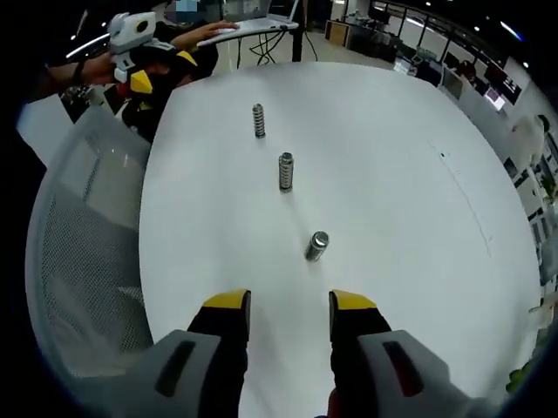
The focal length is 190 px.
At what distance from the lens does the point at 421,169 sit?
0.264 m

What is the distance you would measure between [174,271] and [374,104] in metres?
0.503

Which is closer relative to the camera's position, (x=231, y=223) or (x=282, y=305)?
(x=282, y=305)

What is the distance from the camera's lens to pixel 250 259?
0.195m

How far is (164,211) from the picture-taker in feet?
0.716

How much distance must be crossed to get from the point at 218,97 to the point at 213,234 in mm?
335

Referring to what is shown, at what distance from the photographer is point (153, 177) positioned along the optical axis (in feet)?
0.802

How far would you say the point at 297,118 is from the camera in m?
0.302

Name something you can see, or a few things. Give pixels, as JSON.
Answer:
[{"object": "mesh chair", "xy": [83, 236]}]

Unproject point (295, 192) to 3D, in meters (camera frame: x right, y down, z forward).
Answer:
(0.011, -0.027, 0.233)

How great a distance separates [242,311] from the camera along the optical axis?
0.083 metres

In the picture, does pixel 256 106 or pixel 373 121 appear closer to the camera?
pixel 256 106

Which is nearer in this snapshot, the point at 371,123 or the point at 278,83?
the point at 371,123

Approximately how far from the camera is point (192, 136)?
0.284m

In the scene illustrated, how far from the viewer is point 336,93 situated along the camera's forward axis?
1.174 feet

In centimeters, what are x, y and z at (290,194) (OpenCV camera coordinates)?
(0.6, -2.3, 23.1)

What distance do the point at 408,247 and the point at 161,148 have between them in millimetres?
435

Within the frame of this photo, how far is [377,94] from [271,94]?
29.2 cm
